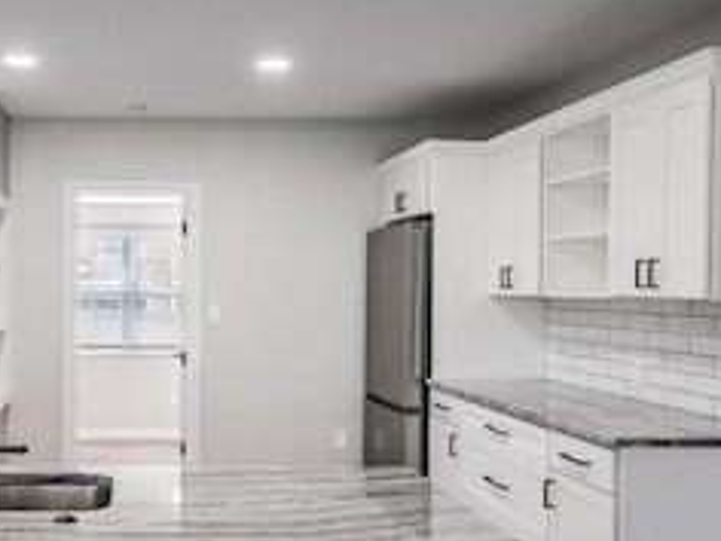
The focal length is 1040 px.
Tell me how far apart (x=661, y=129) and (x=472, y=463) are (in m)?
1.78

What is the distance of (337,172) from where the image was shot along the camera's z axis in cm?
672

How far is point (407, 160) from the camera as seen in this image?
601 centimetres

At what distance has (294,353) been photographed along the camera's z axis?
665 centimetres

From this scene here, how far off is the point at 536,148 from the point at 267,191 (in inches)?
81.9

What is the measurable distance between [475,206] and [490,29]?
1277 millimetres

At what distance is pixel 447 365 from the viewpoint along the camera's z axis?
5.58m

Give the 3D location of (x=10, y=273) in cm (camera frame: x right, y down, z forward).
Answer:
(-216, 2, 616)

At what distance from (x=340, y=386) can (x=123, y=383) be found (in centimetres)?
291

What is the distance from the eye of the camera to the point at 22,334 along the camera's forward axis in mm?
6213

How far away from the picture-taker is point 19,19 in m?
3.97

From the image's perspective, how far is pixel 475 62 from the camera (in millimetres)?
5208

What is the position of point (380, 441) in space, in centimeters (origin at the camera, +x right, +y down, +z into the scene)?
(9, 100, 618)

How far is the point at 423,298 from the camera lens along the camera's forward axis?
559cm

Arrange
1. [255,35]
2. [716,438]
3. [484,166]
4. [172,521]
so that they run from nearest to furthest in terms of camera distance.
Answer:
1. [172,521]
2. [716,438]
3. [255,35]
4. [484,166]

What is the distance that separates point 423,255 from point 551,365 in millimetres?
851

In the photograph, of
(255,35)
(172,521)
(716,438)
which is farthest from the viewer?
(255,35)

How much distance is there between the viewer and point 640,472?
356 cm

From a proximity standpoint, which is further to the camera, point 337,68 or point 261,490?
point 337,68

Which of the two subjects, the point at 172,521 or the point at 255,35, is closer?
the point at 172,521

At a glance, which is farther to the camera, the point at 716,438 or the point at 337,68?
the point at 337,68

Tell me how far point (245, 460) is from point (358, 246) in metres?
1.53

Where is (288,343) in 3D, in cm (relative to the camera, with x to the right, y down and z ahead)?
(-47, 47, 664)
